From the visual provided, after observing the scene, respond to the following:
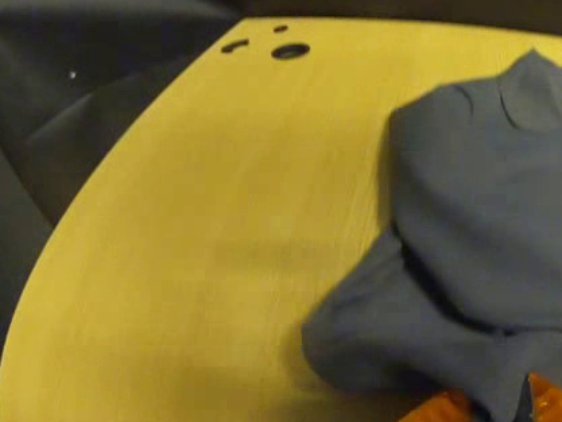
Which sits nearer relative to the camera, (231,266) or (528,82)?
(231,266)

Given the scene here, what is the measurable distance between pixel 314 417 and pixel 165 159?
1.036 feet

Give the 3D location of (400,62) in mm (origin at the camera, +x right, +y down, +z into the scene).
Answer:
(141, -215, 510)

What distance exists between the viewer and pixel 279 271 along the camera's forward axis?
12.25 inches

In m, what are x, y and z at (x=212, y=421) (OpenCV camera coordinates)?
(-0.060, 0.142, 0.244)

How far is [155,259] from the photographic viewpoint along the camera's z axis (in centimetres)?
34.8

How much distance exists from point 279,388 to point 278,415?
0.064 feet

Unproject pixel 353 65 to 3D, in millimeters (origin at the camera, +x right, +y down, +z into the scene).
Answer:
(81, -208, 521)

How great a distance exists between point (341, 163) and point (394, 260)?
13.5 centimetres

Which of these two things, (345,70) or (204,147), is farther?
(345,70)

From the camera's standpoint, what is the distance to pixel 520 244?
227 mm

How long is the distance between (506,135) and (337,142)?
0.537 ft

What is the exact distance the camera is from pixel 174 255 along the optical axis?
34.6 centimetres

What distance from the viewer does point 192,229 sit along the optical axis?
0.36 metres

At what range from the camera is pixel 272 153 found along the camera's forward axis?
1.367ft

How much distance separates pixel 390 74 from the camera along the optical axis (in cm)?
48.9

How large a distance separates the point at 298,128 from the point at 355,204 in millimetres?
137

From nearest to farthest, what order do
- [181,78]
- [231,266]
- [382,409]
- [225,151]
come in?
[382,409], [231,266], [225,151], [181,78]

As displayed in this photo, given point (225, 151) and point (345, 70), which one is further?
point (345, 70)

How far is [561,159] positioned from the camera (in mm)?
319

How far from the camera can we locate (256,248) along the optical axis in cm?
33.3

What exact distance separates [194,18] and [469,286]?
660 mm

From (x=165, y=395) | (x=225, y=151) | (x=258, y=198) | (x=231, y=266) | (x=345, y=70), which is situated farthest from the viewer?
(x=345, y=70)
